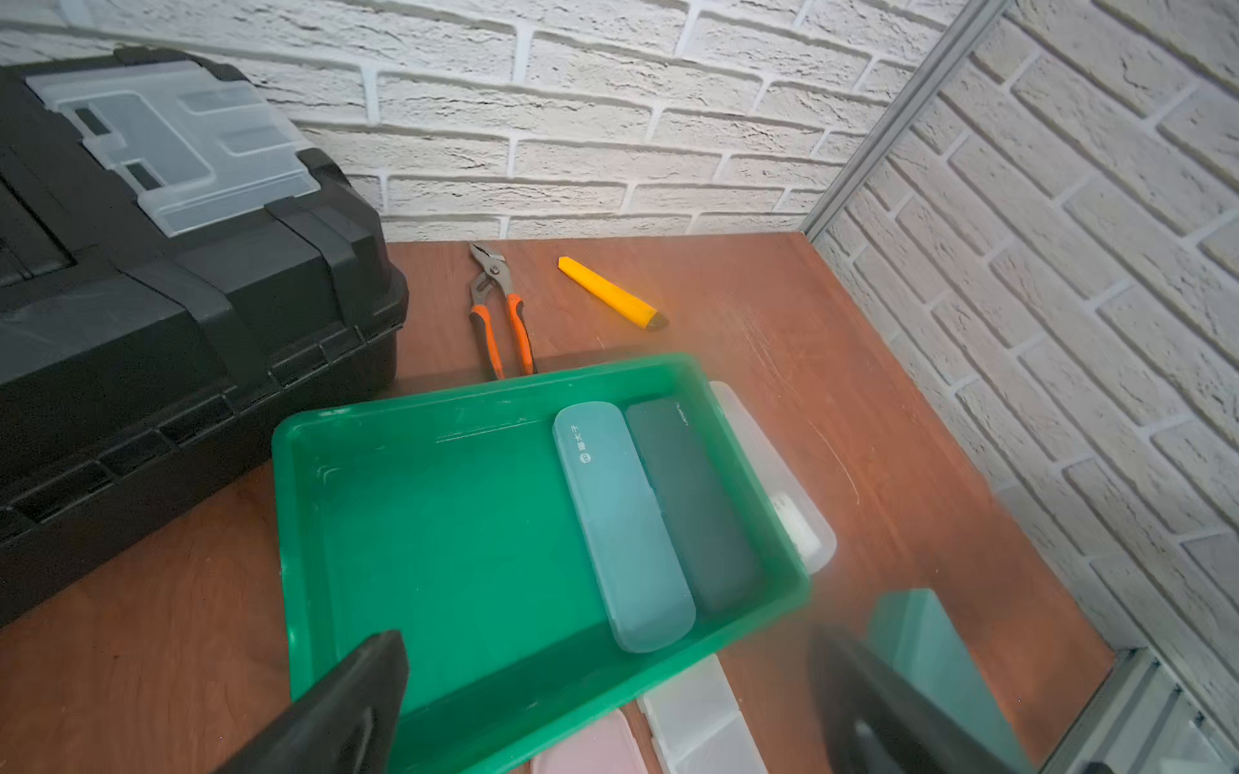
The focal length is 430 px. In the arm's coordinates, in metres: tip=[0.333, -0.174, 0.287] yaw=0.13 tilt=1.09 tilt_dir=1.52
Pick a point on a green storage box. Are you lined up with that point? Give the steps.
Green storage box: pixel (432, 541)
Going straight down, the gripper lands at: (490, 688)
Gap right in the picture ≈ -0.058 m
Gap up in the picture ≈ 0.093 m
Picture right, in the arm's axes = (cos(yaw), sin(yaw)) = (cos(0.13), sin(0.13)) = (0.992, 0.130)
Picture up, in the arm's axes = (-sin(yaw), cos(yaw)) = (-0.130, 0.992)
Move = gap right × picture right + gap up × picture up = -0.058 × (0.992, 0.130) + 0.093 × (-0.130, 0.992) = (-0.070, 0.085) m
Target = tip + move = (0.333, -0.174) + (-0.070, 0.085) = (0.263, -0.089) m
Distance to move = √((-0.070)² + 0.085²) = 0.110 m
Lined up (within 0.02 m)? 0.110 ≥ 0.02, so no
